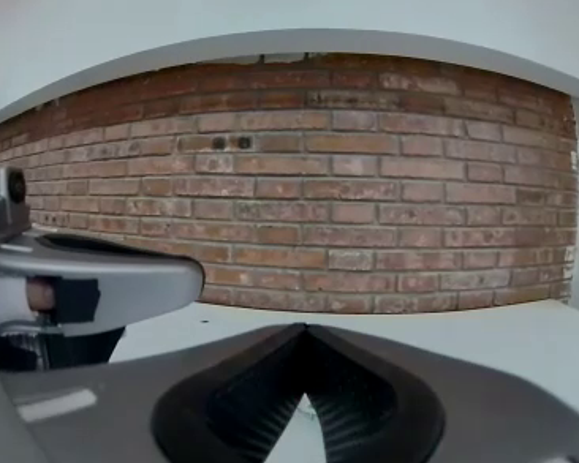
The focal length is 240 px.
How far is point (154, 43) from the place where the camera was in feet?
1.41

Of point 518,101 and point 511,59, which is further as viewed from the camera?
point 518,101

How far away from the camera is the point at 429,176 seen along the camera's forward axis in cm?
51.3

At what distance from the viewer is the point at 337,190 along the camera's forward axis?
0.55 meters

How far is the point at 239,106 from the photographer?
55.7 cm

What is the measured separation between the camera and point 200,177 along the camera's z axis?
59.5 centimetres

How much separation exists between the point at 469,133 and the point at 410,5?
1.118ft

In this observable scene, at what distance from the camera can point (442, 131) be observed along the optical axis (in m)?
0.49

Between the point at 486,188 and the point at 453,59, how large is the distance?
337mm

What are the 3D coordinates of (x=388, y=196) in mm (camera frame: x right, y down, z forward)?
(235, -81, 534)

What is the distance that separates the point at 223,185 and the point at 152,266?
0.51m

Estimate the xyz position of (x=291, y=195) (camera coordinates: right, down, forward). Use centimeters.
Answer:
(0.5, -8.7, 56.7)

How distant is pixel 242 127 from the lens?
563 millimetres

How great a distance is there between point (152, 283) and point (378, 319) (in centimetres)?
54.0

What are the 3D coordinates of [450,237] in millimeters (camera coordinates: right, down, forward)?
(399, 22, 523)

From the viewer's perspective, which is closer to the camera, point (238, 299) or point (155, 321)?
point (155, 321)

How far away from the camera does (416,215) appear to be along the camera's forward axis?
52.9 centimetres

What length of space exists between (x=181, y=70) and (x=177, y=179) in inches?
12.49

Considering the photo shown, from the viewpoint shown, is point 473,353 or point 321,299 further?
point 321,299

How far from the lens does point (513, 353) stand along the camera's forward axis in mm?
325

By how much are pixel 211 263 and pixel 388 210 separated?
46.7 cm
